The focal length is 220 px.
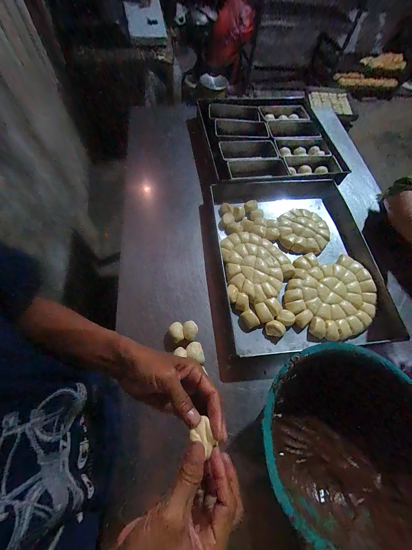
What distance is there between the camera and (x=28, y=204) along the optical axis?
368 mm

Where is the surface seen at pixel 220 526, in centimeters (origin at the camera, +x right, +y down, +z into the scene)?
(1.5, 23.6, 20.5)

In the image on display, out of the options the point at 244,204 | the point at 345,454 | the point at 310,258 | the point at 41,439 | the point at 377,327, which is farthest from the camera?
the point at 244,204

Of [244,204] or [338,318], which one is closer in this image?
[338,318]

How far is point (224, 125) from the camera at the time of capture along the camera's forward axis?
0.861 metres

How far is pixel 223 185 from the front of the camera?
0.708 metres

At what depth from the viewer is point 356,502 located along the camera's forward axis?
384 millimetres

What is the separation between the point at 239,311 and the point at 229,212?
0.307 metres

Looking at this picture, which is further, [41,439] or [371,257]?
[371,257]

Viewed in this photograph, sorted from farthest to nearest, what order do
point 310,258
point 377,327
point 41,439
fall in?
point 310,258 > point 377,327 > point 41,439

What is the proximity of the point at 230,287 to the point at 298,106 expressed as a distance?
33.71 inches

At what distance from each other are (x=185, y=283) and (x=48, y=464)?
40.8cm

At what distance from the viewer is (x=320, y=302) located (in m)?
0.565

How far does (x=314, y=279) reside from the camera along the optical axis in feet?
1.935

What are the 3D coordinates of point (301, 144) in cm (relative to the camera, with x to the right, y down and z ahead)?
(35.9, -48.7, 84.1)

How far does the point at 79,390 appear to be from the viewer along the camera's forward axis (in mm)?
300

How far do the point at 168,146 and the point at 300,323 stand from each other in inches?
30.68

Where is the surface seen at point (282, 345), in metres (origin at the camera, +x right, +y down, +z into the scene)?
(0.186, 0.169, 0.533)

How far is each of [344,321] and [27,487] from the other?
2.035ft

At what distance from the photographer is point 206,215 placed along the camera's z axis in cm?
95.5

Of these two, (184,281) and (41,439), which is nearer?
(41,439)

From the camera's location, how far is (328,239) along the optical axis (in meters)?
0.657

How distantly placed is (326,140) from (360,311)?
0.673 m
